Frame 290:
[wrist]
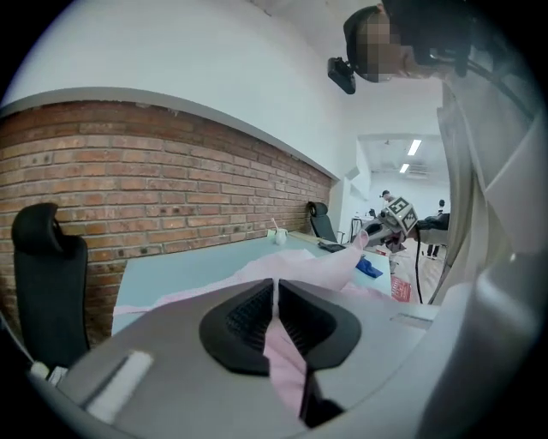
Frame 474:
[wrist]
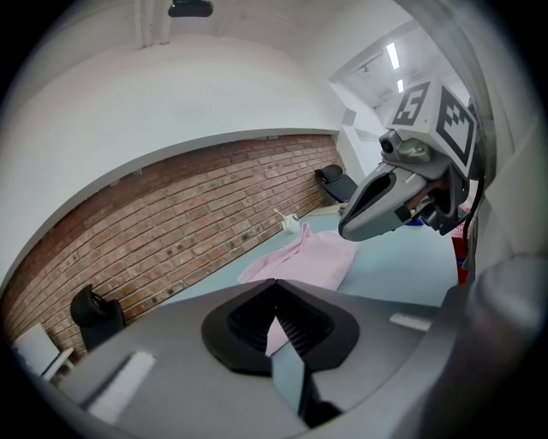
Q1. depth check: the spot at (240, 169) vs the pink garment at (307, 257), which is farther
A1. The spot at (240, 169)

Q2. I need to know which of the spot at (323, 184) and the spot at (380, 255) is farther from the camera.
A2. The spot at (323, 184)

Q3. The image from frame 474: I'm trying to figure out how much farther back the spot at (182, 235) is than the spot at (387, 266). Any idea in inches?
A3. 15.3 inches

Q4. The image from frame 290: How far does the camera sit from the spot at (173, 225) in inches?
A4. 20.6 inches

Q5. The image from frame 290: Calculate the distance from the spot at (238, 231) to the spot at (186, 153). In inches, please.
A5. 20.7 inches

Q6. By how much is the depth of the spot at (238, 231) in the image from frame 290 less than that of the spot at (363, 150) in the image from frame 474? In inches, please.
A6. 26.0 inches

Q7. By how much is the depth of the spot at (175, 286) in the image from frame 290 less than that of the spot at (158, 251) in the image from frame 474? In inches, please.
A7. 7.7 inches

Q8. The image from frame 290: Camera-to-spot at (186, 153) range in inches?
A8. 20.1 inches

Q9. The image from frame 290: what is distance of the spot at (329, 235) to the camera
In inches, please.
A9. 52.1 inches

